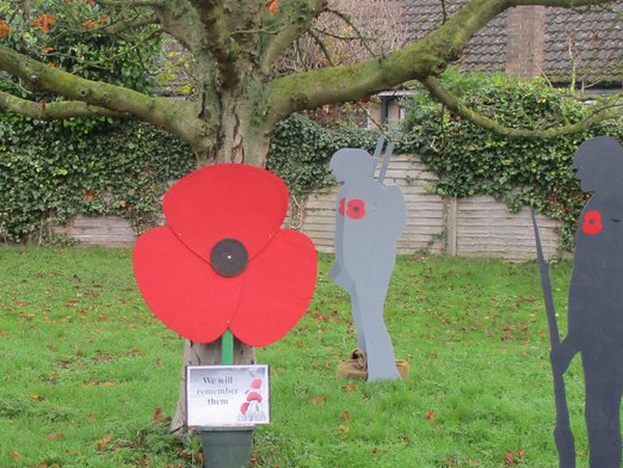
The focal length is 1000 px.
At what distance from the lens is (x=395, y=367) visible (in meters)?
7.75

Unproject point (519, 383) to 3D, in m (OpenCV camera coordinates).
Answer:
(1.57, 1.14, 7.66)

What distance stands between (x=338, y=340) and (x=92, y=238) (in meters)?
6.83

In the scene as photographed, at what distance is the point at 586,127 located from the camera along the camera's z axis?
18.9 feet

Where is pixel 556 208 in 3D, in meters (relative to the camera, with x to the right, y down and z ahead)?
(3.42, -0.35, 14.29)

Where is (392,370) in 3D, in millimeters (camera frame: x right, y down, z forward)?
(612, 1051, 7687)

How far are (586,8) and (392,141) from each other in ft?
10.2

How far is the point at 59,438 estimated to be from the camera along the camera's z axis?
5921 millimetres

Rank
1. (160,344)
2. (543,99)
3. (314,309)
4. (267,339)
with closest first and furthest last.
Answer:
(267,339)
(160,344)
(314,309)
(543,99)

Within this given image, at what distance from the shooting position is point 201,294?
5382mm

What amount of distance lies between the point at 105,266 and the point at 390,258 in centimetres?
630

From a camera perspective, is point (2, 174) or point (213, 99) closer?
point (213, 99)

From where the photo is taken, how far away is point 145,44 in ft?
23.5

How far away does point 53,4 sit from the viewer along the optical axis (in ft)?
23.0

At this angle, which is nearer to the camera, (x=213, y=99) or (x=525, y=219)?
(x=213, y=99)

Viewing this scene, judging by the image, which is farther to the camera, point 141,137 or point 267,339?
point 141,137

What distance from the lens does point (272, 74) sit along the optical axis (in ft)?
19.5

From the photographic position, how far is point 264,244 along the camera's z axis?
18.0 feet

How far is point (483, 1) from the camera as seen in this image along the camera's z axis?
18.0 ft

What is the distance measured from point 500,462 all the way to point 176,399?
7.51 ft

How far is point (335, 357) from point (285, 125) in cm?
674

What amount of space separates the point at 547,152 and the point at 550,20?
18.0 ft

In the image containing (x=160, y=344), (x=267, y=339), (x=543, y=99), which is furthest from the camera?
(x=543, y=99)
